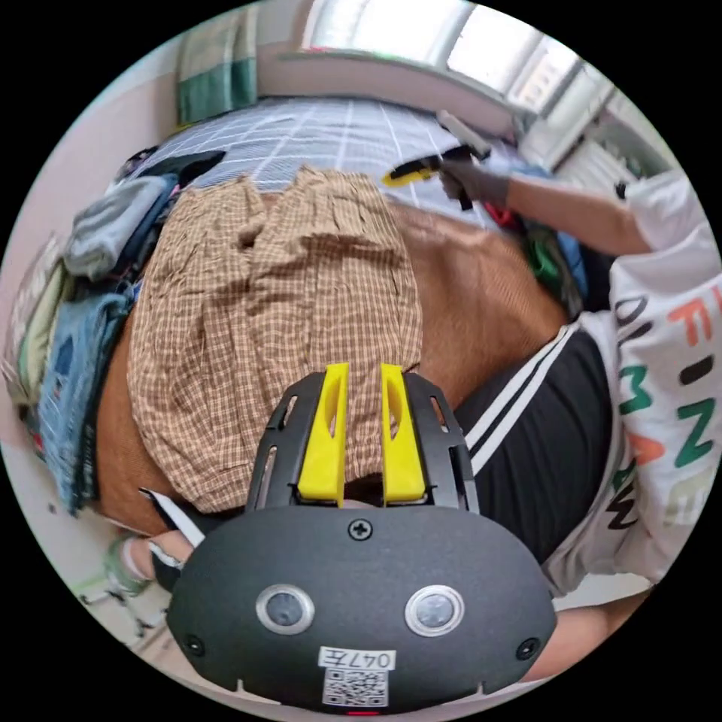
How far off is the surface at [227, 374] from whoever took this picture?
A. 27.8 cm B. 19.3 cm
B. 19.3 cm
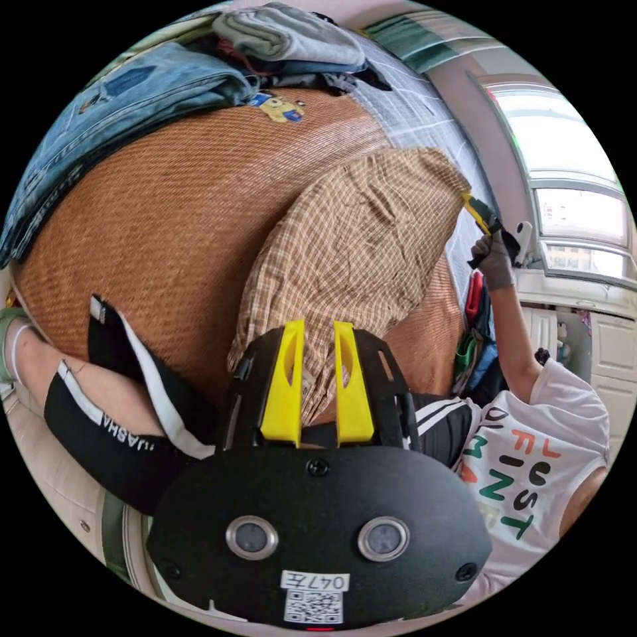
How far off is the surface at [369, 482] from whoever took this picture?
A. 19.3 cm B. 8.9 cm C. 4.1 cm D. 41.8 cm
C. 4.1 cm
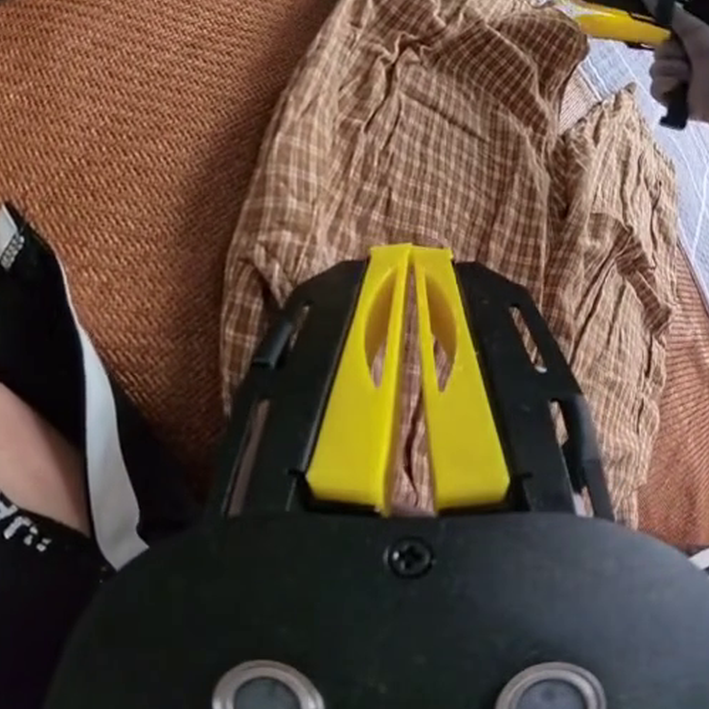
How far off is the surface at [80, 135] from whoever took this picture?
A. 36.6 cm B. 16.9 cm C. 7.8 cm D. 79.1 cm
B. 16.9 cm
